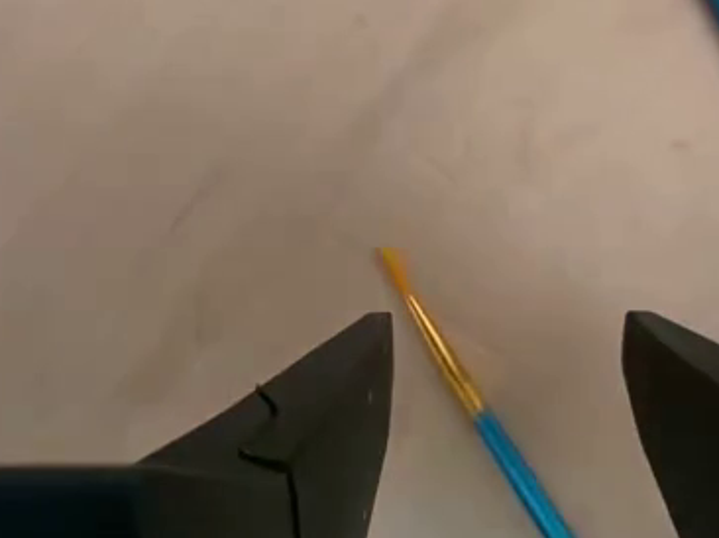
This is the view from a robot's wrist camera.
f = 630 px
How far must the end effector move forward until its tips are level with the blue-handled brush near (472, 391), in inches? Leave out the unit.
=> 0.4
